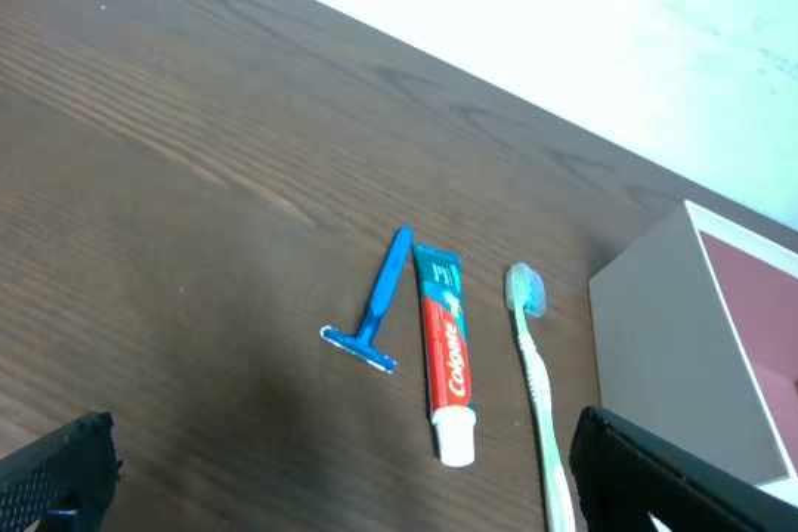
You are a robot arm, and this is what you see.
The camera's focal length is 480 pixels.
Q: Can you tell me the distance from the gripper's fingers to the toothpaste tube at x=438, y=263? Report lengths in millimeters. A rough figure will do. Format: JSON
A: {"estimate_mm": 234}
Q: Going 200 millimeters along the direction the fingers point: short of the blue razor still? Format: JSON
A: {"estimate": false}
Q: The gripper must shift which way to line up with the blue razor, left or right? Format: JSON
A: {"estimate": "right"}
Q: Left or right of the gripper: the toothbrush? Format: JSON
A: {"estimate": "right"}
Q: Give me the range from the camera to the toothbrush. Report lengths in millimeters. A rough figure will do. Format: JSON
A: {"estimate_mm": 324}
